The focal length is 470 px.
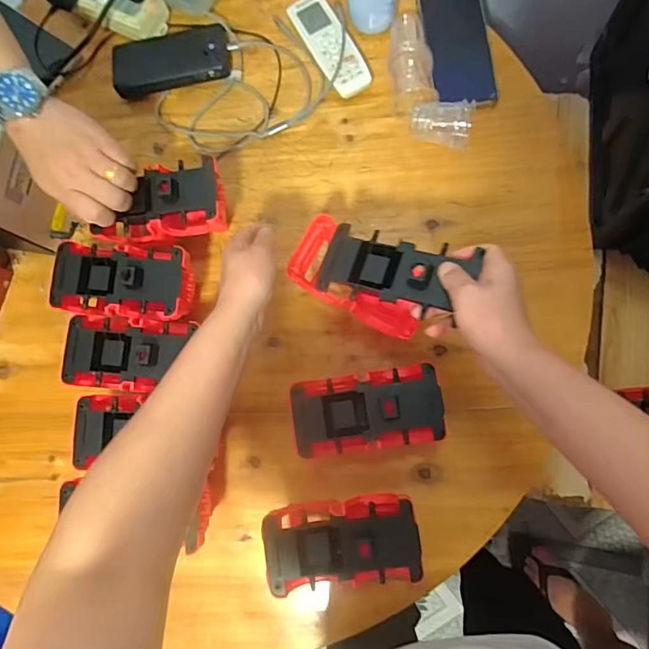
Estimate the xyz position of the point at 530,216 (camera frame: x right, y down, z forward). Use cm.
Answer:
(25.4, -13.3, 57.4)

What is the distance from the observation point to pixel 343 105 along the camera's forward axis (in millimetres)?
617

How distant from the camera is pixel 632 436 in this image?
11.71 inches

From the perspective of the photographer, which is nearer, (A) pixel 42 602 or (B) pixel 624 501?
(A) pixel 42 602

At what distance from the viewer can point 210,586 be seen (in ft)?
1.79

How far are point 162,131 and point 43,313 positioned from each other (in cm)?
29.1

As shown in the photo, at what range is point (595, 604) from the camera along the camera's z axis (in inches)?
41.88

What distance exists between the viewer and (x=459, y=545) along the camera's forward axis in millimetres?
528

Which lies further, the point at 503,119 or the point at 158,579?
the point at 503,119

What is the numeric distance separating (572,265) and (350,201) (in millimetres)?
280

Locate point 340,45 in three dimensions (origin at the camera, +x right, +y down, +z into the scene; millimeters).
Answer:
(21, -356, 603)

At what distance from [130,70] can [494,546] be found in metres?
1.29

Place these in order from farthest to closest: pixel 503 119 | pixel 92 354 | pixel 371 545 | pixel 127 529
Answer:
pixel 503 119, pixel 92 354, pixel 371 545, pixel 127 529

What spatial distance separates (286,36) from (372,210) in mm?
276

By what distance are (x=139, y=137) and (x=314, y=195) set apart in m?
0.26

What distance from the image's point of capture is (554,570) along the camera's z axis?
1.15 meters

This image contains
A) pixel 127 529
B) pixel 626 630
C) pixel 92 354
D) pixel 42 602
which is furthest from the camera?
pixel 626 630

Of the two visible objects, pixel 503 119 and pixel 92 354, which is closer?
pixel 92 354

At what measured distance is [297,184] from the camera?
2.013 feet

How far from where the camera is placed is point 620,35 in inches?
26.79

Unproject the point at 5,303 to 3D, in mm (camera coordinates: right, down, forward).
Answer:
(-425, -28, 633)

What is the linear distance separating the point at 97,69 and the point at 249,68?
223mm

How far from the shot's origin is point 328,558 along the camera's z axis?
455 mm
